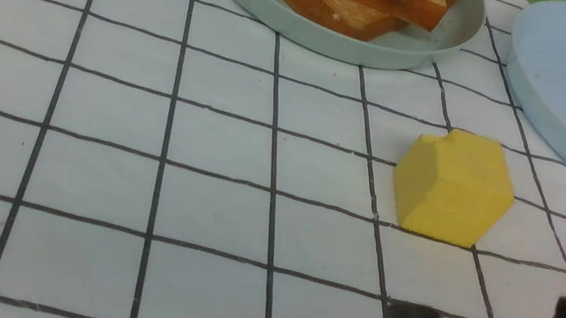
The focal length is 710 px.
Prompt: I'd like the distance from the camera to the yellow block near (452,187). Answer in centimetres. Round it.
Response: Depth: 29cm.

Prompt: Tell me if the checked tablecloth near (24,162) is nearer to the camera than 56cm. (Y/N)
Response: Y

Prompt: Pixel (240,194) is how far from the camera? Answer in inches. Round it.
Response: It's 11in away.

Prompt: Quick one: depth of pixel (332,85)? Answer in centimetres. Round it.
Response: It's about 36cm away.

